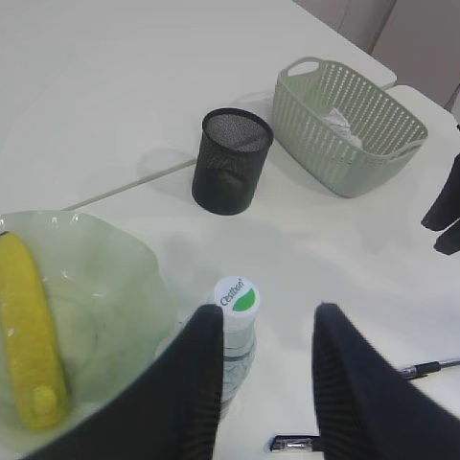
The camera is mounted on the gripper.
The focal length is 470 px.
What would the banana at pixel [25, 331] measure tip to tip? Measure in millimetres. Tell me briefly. Physically, the banana at pixel [25, 331] is about 174 millimetres in length.
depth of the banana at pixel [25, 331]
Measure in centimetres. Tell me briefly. Seen from the camera, the banana at pixel [25, 331] lies at a depth of 38.2 centimetres.
